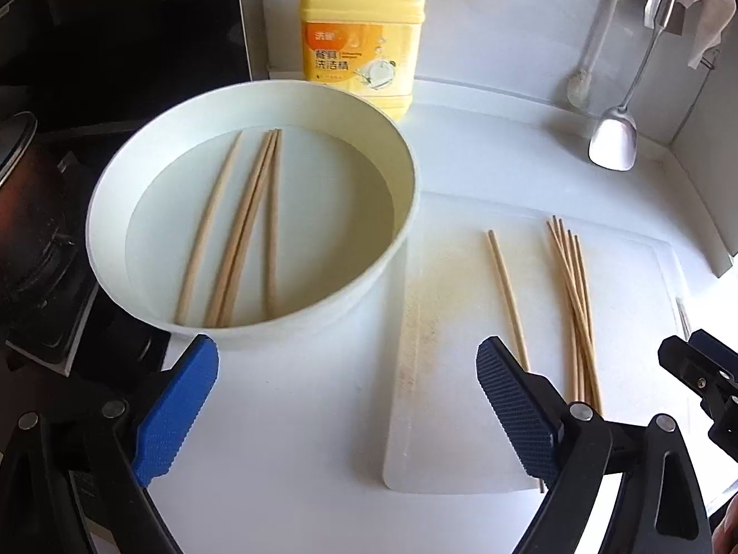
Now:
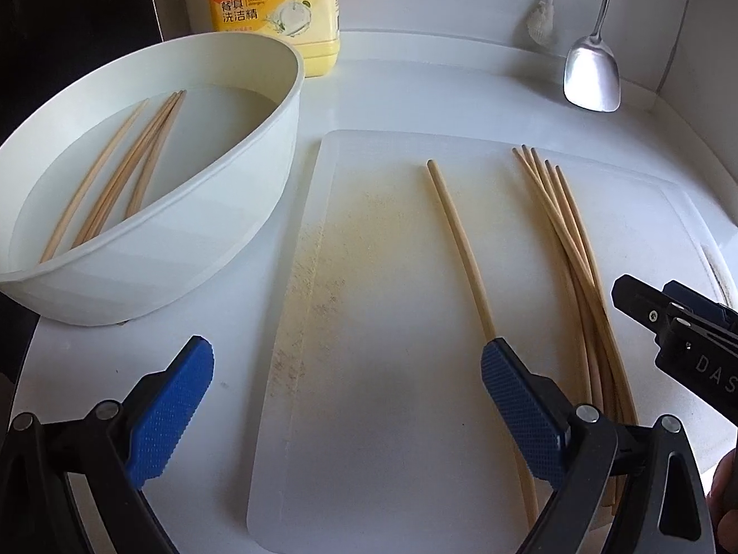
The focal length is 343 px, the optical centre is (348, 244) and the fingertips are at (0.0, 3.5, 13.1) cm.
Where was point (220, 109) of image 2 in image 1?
[320, 156]
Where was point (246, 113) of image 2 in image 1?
[346, 166]
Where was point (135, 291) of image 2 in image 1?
[282, 327]
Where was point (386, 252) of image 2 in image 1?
[463, 301]
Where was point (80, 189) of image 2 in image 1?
[205, 220]
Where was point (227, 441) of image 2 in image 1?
[359, 425]
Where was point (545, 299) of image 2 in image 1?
[558, 341]
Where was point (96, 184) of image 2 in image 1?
[219, 215]
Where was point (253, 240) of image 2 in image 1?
[371, 289]
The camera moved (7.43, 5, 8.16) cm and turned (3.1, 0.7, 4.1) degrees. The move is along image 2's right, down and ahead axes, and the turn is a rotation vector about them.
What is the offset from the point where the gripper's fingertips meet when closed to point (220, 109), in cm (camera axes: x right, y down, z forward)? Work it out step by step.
In image 1: (320, 156)
Lens distortion: too large to triangulate
Depth ~ 26.5 cm
Right of the camera ~ -11.0 cm
Down from the camera ~ -11.7 cm
Offset = (right, down, depth) - fingertips = (-11.0, -11.7, 26.5) - (0.0, 3.5, 13.1) = (-11.0, -15.2, 13.4) cm
Between the fingers? no
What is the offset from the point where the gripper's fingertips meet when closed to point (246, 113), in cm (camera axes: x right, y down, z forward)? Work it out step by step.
In image 1: (346, 166)
Lens distortion: too large to triangulate
Depth ~ 25.9 cm
Right of the camera ~ -8.4 cm
Down from the camera ~ -10.8 cm
Offset = (right, down, depth) - fingertips = (-8.4, -10.8, 25.9) - (0.0, 3.5, 13.1) = (-8.4, -14.3, 12.8) cm
Between the fingers? no
